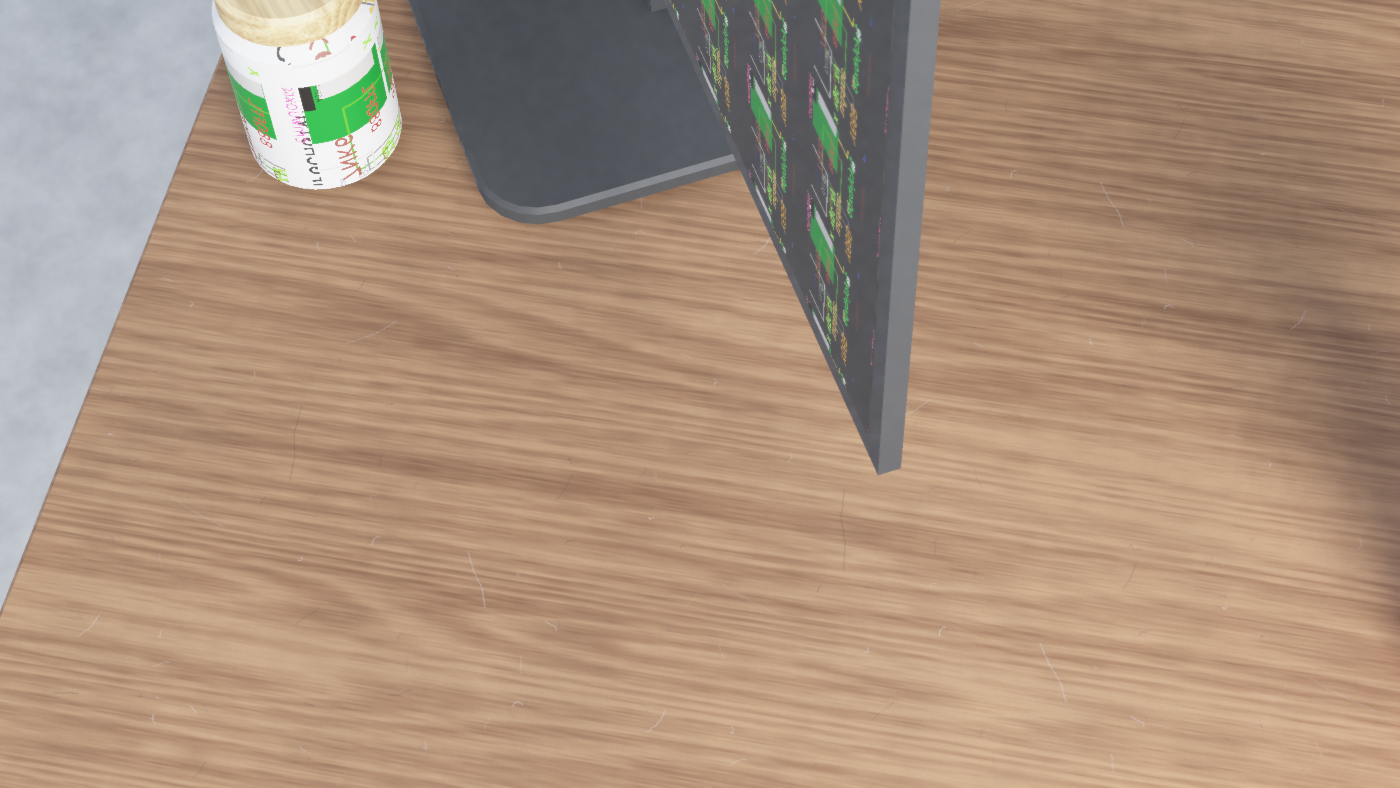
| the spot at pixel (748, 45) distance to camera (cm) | 76 |
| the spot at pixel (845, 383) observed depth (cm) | 77 |
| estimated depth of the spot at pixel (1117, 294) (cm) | 89 |
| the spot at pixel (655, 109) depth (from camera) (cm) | 93 |
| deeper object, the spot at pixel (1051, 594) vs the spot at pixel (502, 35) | spot at pixel (502, 35) |
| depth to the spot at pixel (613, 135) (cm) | 92 |
